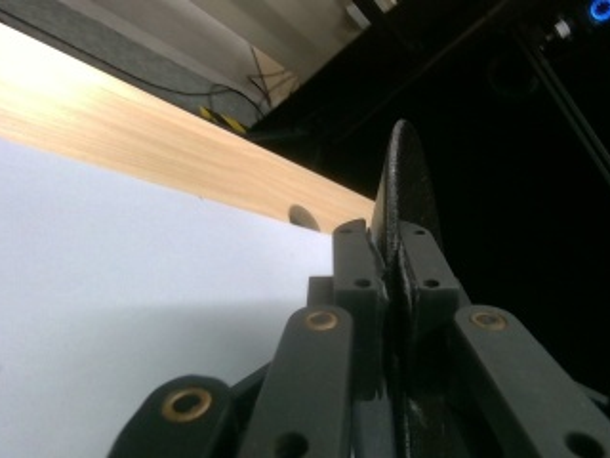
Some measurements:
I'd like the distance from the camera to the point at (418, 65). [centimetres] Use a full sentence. Measured from the camera, the point at (418, 65) is 132.1 centimetres away.
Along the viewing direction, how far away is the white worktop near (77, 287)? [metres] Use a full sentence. The depth of the white worktop near (77, 287) is 0.193 metres.
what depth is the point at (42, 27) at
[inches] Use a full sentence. The distance from the camera to the point at (42, 27) is 49.0 inches.
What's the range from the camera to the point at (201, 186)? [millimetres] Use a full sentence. The point at (201, 186) sits 332 millimetres from the camera.
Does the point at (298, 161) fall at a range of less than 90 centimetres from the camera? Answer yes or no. No
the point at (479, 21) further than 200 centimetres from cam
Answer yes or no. No
